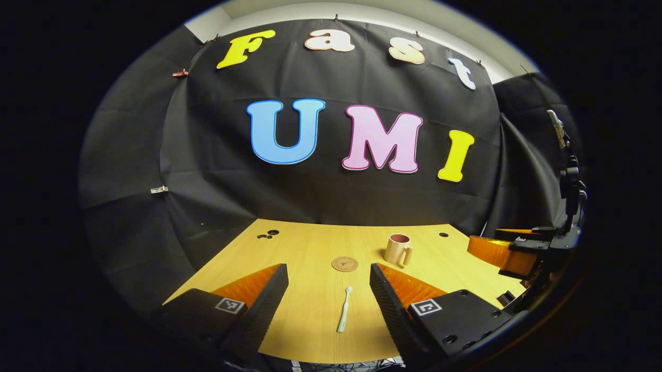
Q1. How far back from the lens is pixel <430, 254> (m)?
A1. Approximately 0.549 m

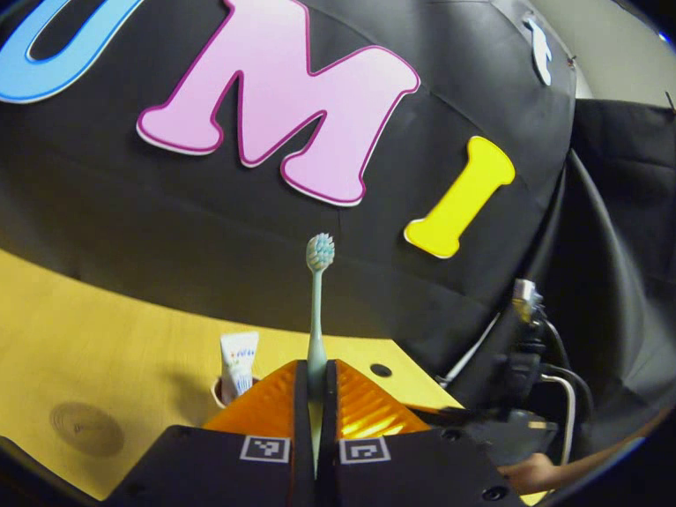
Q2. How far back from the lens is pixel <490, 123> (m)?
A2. Approximately 0.486 m

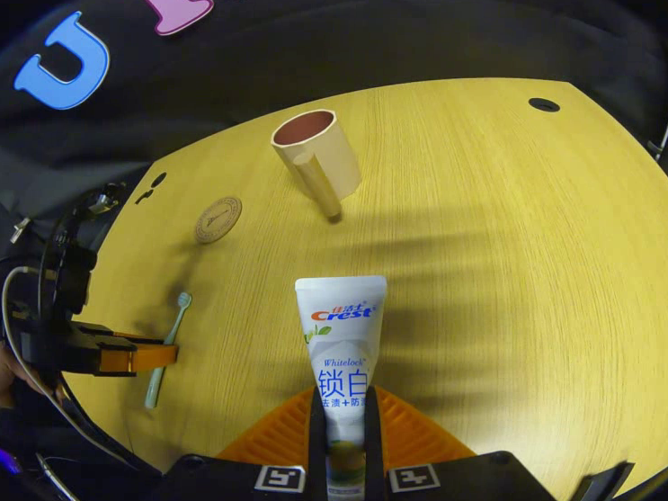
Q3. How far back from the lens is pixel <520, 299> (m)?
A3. Approximately 0.208 m

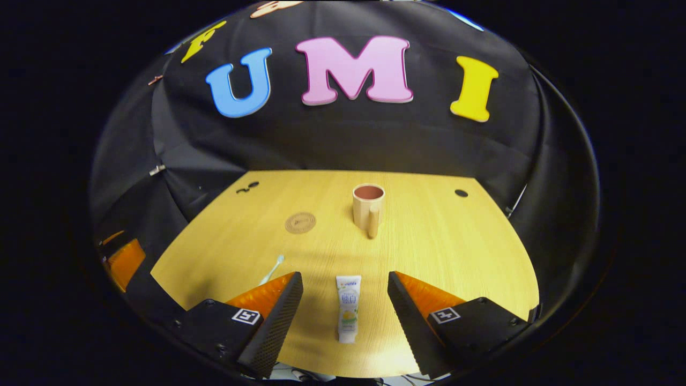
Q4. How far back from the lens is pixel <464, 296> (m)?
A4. Approximately 0.219 m

